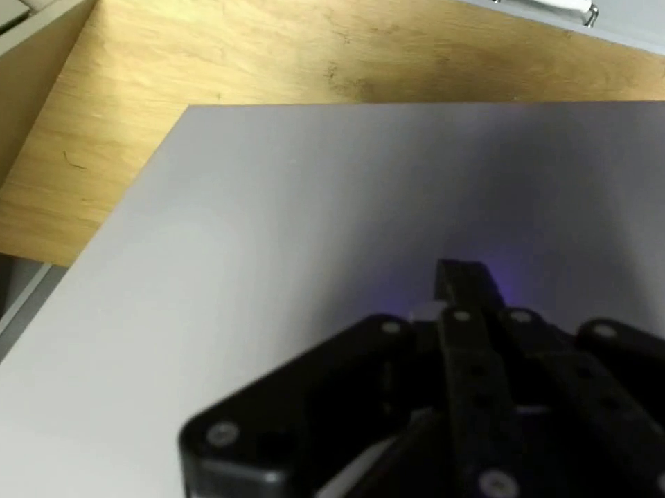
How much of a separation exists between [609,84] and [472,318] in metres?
0.611

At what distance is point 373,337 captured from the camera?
0.116 m

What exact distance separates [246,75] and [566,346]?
2.114 ft

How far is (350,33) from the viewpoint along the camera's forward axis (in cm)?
62.2

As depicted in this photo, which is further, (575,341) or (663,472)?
(575,341)

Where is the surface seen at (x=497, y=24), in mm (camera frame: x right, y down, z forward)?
(193, -263, 585)

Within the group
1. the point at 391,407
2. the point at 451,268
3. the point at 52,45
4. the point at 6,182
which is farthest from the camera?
the point at 6,182

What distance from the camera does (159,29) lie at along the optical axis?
659 millimetres

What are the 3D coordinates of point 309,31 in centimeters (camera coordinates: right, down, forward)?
(-2.8, -26.8, 62.8)

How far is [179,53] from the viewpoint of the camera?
2.220 feet

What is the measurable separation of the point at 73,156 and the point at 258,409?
0.843m

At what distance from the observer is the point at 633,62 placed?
0.585 m

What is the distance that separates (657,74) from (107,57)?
0.696 meters

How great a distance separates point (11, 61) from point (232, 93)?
255mm

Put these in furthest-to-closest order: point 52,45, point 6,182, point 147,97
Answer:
point 6,182 > point 147,97 > point 52,45

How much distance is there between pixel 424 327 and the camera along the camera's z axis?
0.130 metres

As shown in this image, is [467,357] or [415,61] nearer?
[467,357]

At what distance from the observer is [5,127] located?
664 millimetres

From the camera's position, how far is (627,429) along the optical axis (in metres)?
0.081

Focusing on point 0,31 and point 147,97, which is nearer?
point 0,31

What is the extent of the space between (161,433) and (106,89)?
688mm

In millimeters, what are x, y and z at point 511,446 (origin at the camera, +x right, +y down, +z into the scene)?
(27, 30, 76)

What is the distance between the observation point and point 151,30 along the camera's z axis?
66.1 cm
